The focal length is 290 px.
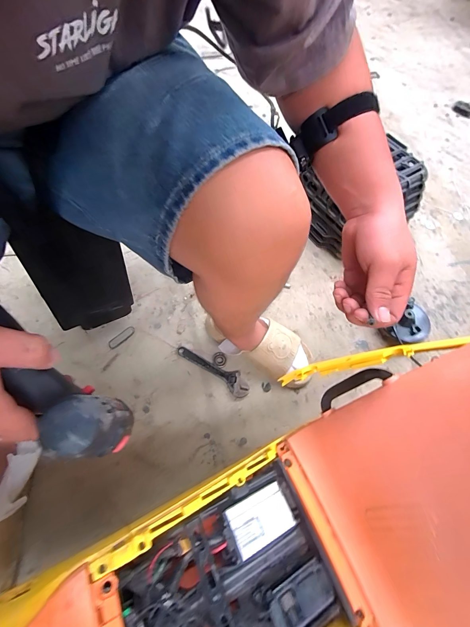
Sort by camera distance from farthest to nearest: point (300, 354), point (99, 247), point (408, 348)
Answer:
point (300, 354) → point (99, 247) → point (408, 348)

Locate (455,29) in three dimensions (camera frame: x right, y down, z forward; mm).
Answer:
(1224, -1575, 1595)

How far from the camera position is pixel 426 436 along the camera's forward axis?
35.2 cm

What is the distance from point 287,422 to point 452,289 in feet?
2.08

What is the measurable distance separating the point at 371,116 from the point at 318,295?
524 mm

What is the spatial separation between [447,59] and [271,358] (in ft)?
6.05

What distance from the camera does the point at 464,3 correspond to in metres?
1.70

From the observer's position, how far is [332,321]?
0.77 m

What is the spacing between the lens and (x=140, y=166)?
25.7cm

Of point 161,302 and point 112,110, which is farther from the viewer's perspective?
point 161,302

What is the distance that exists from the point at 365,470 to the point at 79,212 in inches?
20.64

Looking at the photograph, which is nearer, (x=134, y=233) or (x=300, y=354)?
(x=134, y=233)

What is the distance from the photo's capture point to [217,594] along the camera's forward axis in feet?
1.30

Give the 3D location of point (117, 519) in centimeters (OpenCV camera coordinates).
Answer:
(-21.8, 38.4, 53.6)

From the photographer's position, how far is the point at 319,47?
28.6 cm

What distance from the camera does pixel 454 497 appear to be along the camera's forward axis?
1.067 feet

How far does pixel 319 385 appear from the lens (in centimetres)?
69.2

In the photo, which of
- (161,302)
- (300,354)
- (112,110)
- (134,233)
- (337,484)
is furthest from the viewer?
(161,302)

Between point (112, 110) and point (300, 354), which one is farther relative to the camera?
point (300, 354)

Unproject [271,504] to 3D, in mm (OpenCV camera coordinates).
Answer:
(60, 311, 467)

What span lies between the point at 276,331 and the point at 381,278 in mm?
387

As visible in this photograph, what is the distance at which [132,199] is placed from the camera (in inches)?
10.86

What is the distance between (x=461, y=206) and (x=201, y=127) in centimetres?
111.5
